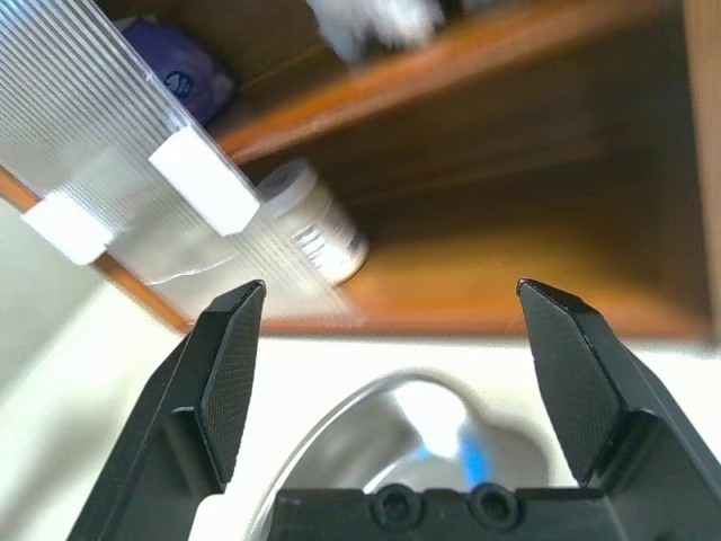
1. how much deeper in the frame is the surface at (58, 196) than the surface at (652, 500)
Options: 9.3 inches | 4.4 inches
9.3 inches
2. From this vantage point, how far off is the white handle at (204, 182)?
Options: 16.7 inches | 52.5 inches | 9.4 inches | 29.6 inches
9.4 inches
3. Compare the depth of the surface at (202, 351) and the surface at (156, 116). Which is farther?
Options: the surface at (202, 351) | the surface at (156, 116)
the surface at (156, 116)
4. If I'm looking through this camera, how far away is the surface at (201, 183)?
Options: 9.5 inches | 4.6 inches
9.5 inches
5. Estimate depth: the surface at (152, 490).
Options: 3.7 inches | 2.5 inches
2.5 inches
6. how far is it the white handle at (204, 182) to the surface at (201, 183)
0.1 inches
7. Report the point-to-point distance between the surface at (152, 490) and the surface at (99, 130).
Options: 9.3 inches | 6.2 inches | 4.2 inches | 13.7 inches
9.3 inches
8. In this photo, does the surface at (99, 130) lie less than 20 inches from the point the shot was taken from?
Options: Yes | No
Yes
